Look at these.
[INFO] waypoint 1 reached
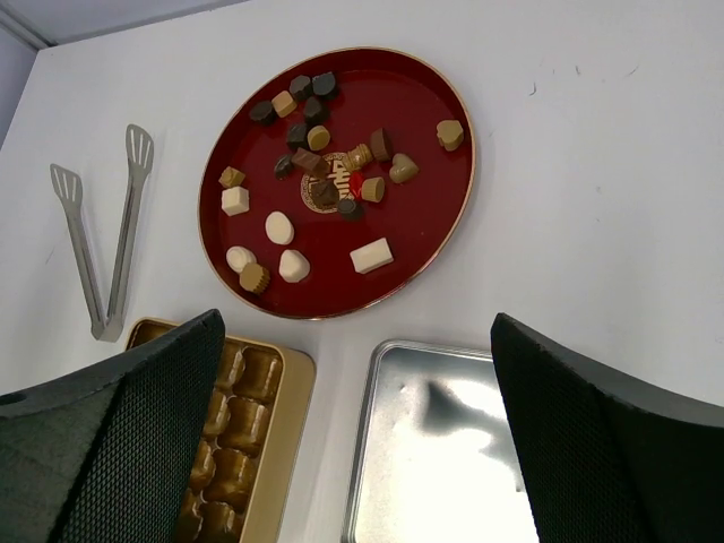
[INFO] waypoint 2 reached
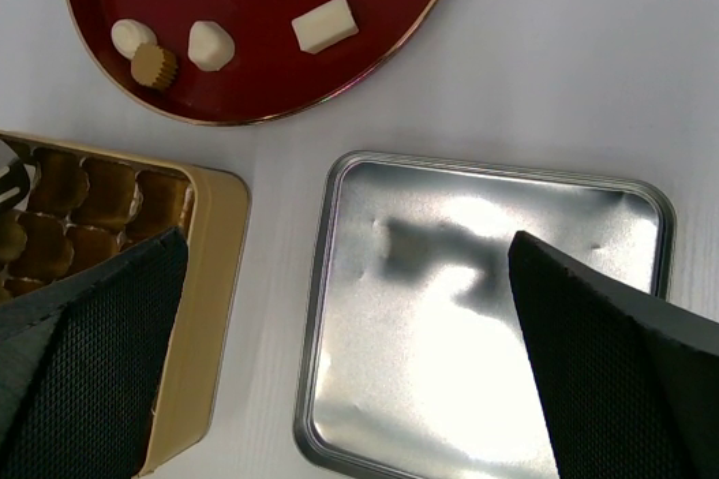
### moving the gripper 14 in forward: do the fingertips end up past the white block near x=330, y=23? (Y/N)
Y

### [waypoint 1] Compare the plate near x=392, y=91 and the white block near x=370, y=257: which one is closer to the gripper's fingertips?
The white block

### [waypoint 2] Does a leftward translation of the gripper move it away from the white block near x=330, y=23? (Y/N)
N

